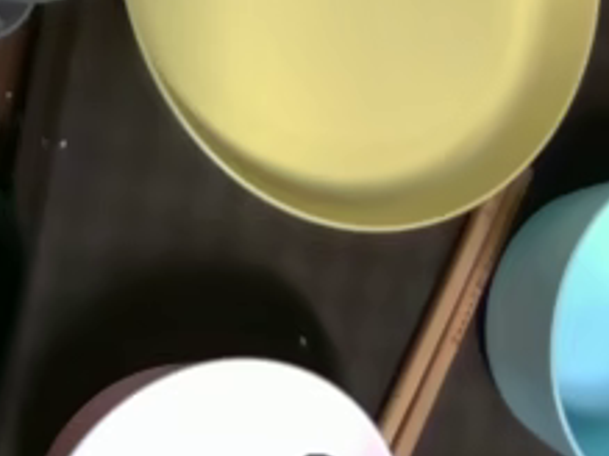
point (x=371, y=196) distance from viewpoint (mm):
329
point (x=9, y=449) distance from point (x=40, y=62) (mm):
121
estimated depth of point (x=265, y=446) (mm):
307
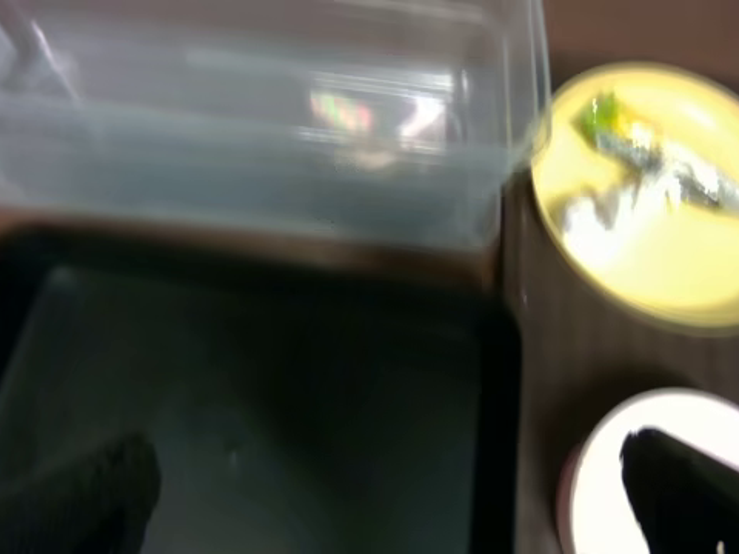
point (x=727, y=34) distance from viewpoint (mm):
390
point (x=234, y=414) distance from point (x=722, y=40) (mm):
456
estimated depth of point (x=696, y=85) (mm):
334
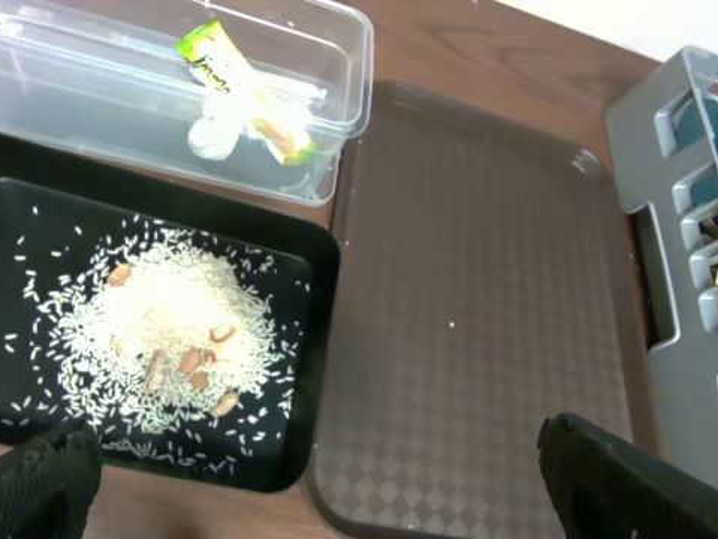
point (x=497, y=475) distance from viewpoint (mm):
369
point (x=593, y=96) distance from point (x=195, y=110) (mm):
511
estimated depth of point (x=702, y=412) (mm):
413
